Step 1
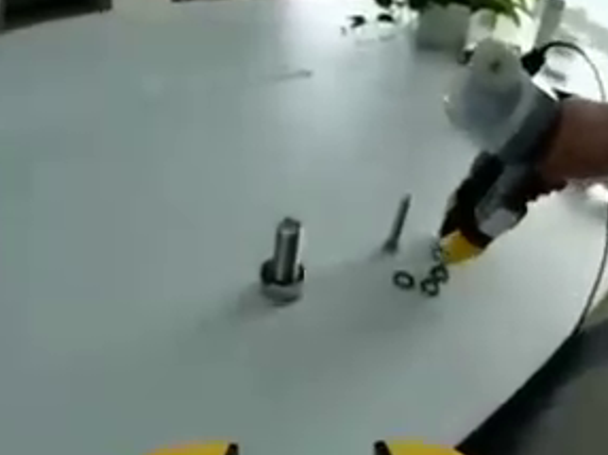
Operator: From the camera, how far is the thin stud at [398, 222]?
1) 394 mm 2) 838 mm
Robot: 1
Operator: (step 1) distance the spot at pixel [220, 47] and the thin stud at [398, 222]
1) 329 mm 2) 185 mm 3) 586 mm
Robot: 3
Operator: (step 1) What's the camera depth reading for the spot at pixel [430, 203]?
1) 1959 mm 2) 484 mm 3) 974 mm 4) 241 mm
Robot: 2
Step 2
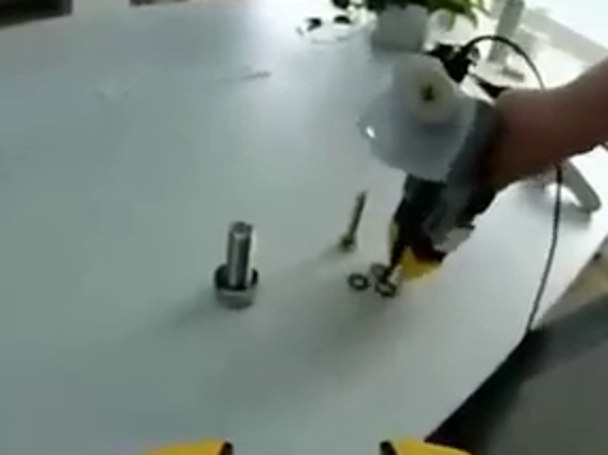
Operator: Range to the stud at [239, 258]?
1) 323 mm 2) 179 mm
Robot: 1
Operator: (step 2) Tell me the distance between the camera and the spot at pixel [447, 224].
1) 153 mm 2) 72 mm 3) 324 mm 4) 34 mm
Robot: 3
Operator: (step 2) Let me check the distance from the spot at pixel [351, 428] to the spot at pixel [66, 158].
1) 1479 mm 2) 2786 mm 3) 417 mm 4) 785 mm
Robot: 3
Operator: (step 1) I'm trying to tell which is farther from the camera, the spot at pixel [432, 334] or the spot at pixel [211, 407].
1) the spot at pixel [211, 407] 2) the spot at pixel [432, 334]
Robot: 2
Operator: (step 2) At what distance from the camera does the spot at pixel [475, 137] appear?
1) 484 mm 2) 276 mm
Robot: 2
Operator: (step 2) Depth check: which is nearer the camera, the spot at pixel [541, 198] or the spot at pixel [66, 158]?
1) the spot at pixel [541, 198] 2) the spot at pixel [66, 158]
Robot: 2
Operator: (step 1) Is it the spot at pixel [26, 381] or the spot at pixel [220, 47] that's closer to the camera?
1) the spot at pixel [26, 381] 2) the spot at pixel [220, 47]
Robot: 1
